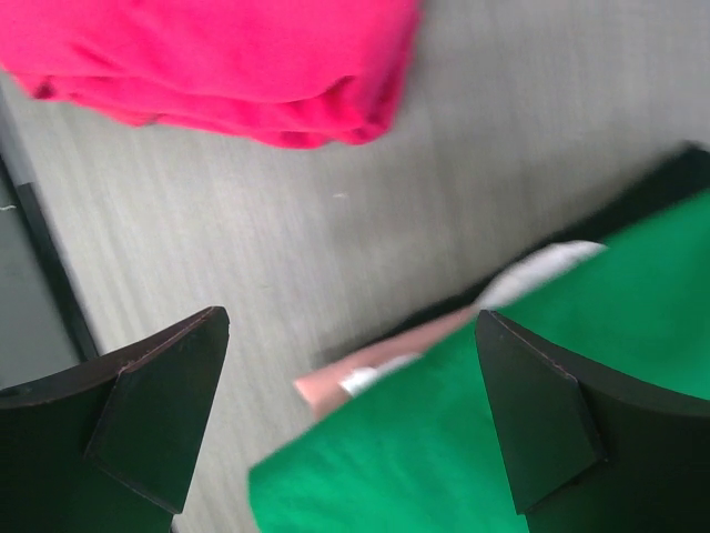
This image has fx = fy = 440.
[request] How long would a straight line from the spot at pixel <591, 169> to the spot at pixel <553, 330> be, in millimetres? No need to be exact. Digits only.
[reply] 111
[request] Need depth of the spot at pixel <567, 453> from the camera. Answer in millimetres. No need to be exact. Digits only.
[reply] 85
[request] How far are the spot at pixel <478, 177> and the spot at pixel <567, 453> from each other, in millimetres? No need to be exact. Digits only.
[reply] 168
